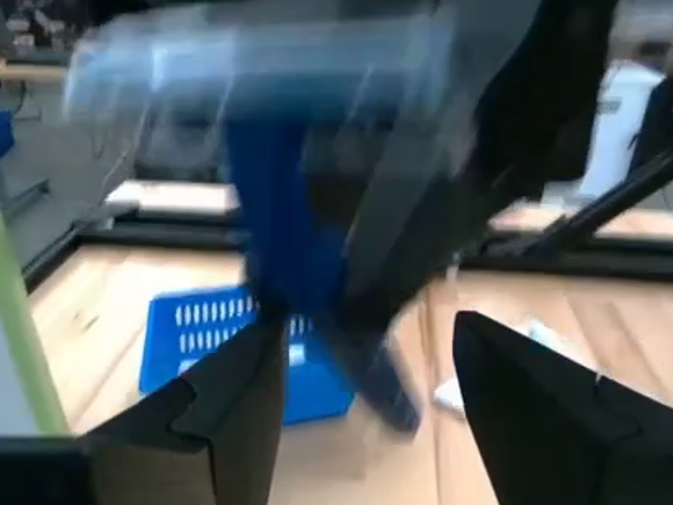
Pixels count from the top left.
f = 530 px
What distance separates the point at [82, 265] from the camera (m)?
About 0.565m.

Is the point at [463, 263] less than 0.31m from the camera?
No.

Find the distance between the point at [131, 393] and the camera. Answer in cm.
About 40.2cm.

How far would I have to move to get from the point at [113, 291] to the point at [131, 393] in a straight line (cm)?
About 15.4cm.

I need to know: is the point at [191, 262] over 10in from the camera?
Yes.

